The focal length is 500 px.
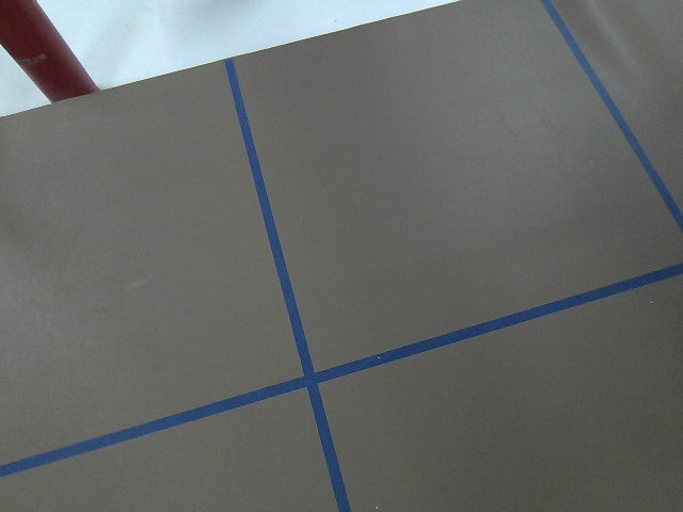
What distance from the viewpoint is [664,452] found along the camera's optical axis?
0.42m

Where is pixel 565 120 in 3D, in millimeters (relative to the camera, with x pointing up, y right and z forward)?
(152, 244, 542)

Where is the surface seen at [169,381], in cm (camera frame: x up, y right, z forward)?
(-11.3, -15.9, 45.8)

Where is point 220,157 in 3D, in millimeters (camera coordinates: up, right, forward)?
(111, -132, 541)

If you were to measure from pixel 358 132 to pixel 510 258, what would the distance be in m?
0.21

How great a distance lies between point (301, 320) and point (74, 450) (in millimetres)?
231

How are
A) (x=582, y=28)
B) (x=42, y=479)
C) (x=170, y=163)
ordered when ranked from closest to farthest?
(x=42, y=479)
(x=170, y=163)
(x=582, y=28)

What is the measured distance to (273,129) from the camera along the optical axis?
1.808ft

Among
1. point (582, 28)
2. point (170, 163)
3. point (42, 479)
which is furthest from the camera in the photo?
point (582, 28)

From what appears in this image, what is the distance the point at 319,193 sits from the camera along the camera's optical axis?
52.1 cm

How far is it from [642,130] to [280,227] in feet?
1.32

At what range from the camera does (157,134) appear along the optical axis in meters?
0.55

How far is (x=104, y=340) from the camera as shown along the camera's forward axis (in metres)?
0.47

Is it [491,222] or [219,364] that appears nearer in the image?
[219,364]

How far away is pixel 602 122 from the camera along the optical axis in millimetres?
540

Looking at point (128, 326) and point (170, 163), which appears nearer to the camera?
point (128, 326)

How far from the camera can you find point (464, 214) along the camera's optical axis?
1.661 ft

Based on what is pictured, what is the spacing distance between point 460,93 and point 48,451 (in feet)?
1.79

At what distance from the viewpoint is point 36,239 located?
1.685ft

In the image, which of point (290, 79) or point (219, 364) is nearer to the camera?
point (219, 364)

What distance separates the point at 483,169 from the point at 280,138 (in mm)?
222

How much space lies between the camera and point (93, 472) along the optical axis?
43.3 centimetres

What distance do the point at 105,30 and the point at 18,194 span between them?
32.9cm
